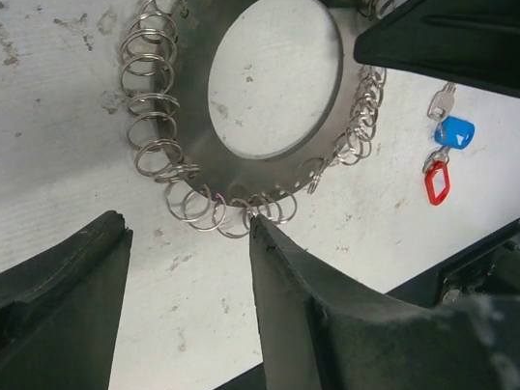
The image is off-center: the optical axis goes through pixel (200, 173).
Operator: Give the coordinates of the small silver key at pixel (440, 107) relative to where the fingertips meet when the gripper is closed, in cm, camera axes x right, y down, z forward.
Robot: 17.7, -6.4, 14.9
